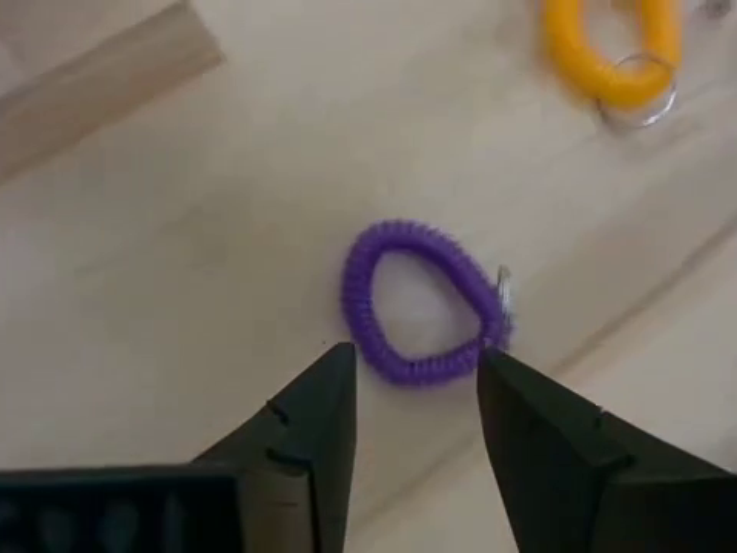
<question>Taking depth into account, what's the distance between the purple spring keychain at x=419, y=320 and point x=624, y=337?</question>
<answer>roughly 7.4cm</answer>
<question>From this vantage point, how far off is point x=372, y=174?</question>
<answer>roughly 16.0cm</answer>
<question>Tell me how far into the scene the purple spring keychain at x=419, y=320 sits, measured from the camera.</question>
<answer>roughly 15.9cm</answer>
